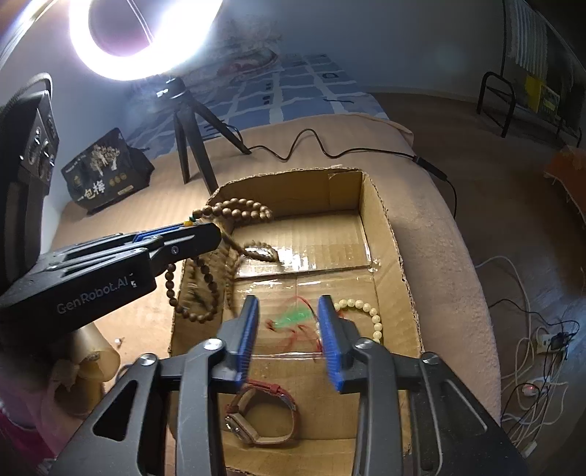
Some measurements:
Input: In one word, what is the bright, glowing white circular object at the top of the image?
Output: Light
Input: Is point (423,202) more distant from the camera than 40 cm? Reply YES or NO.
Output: NO
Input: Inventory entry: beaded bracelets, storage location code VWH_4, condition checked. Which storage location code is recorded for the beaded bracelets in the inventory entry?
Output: VWH_4
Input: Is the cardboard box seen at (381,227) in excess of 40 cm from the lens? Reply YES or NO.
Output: NO
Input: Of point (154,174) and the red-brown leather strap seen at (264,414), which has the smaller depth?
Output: red-brown leather strap seen at (264,414)
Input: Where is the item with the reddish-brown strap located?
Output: Inside the cardboard box
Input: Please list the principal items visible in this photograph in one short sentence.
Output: The view includes an open cardboard box, strands of beads, a ring light on a tripod, and several cables.
